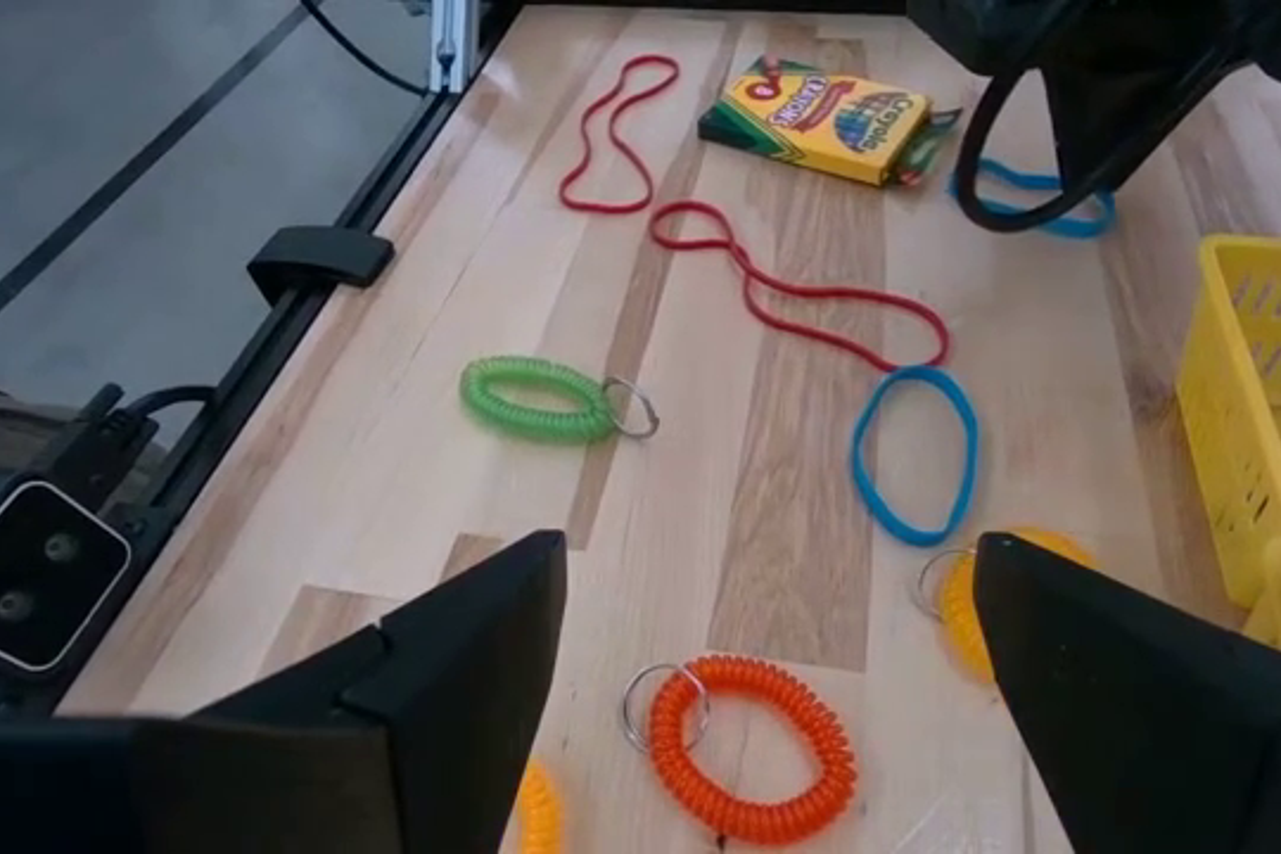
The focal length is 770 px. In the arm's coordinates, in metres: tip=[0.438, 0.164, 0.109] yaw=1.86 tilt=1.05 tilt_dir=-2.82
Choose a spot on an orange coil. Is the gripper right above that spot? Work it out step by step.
Orange coil: at (727, 807)
Spot straight below the gripper: (764, 793)
Gap right in the picture ≈ -0.010 m
Gap up in the picture ≈ -0.005 m
Picture right, in the arm's axes = (cos(yaw), sin(yaw)) = (cos(1.86), sin(1.86)) = (-0.285, 0.958)
Picture up, in the arm's axes = (-sin(yaw), cos(yaw)) = (-0.958, -0.285)
Move = gap right × picture right + gap up × picture up = -0.010 × (-0.285, 0.958) + (-0.005) × (-0.958, -0.285) = (0.008, -0.008) m
Target = tip + move = (0.438, 0.164) + (0.008, -0.008) = (0.446, 0.156) m
Length of the move = √(0.008² + (-0.008)²) = 0.011 m
Lined up (within 0.02 m)? 0.011 < 0.02, so yes
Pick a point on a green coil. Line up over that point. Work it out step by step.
Green coil: at (546, 425)
Spot straight below the gripper: (764, 793)
Gap right in the picture ≈ -0.071 m
Gap up in the picture ≈ 0.120 m
Picture right, in the arm's axes = (cos(yaw), sin(yaw)) = (cos(1.86), sin(1.86)) = (-0.285, 0.958)
Picture up, in the arm's axes = (-sin(yaw), cos(yaw)) = (-0.958, -0.285)
Move = gap right × picture right + gap up × picture up = -0.071 × (-0.285, 0.958) + 0.120 × (-0.958, -0.285) = (-0.095, -0.102) m
Target = tip + move = (0.438, 0.164) + (-0.095, -0.102) = (0.343, 0.062) m
Length of the move = √((-0.095)² + (-0.102)²) = 0.139 m
Lined up to begin with (within 0.02 m)? 0.139 ≥ 0.02, so no
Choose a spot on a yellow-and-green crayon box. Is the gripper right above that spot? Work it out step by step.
Yellow-and-green crayon box: at (848, 126)
Spot straight below the gripper: (764, 793)
Gap right in the picture ≈ 0.055 m
Gap up in the picture ≈ 0.287 m
Picture right, in the arm's axes = (cos(yaw), sin(yaw)) = (cos(1.86), sin(1.86)) = (-0.285, 0.958)
Picture up, in the arm's axes = (-sin(yaw), cos(yaw)) = (-0.958, -0.285)
Move = gap right × picture right + gap up × picture up = 0.055 × (-0.285, 0.958) + 0.287 × (-0.958, -0.285) = (-0.291, -0.029) m
Target = tip + move = (0.438, 0.164) + (-0.291, -0.029) = (0.147, 0.135) m
Length of the move = √((-0.291)² + (-0.029)²) = 0.292 m
Lined up (within 0.02 m)? 0.292 ≥ 0.02, so no
